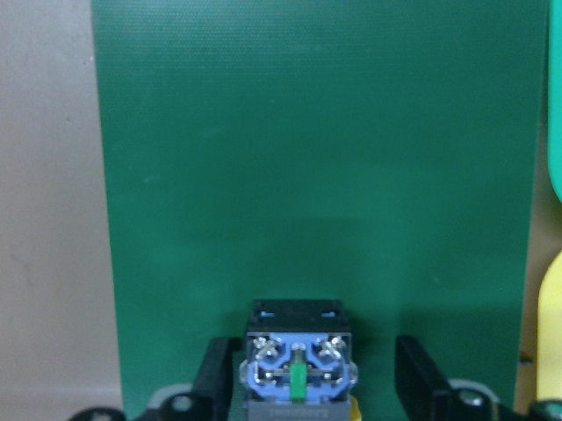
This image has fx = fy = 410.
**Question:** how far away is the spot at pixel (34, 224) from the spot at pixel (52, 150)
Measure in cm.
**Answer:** They're about 4.2 centimetres apart.

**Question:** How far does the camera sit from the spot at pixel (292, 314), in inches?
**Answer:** The camera is 5.4 inches from the spot at pixel (292, 314).

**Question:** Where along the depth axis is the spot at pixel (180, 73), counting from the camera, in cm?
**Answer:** 13.4 centimetres or so.

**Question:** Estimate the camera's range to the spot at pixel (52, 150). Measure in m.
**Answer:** It's about 0.211 metres away.

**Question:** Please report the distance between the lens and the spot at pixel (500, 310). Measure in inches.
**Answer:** The spot at pixel (500, 310) sits about 5.7 inches away.

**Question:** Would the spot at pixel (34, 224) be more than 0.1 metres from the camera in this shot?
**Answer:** Yes

